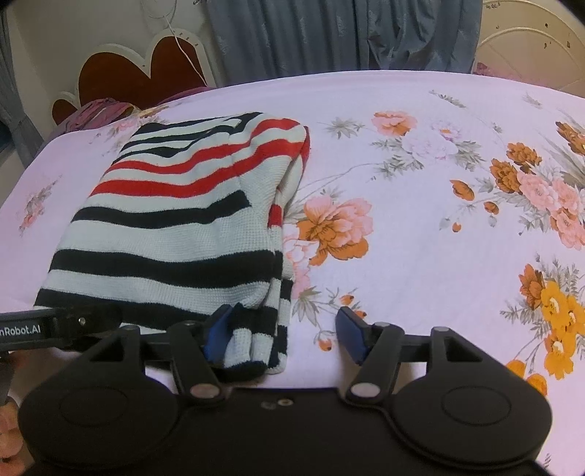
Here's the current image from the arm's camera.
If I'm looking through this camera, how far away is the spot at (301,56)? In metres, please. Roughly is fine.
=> About 1.14 metres
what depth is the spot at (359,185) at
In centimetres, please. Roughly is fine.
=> About 22 centimetres
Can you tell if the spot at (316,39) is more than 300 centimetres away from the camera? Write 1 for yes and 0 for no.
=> 0
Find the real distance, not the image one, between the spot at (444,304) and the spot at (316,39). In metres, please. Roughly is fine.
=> About 1.41 metres
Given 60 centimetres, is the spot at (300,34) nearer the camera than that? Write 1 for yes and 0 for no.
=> 0
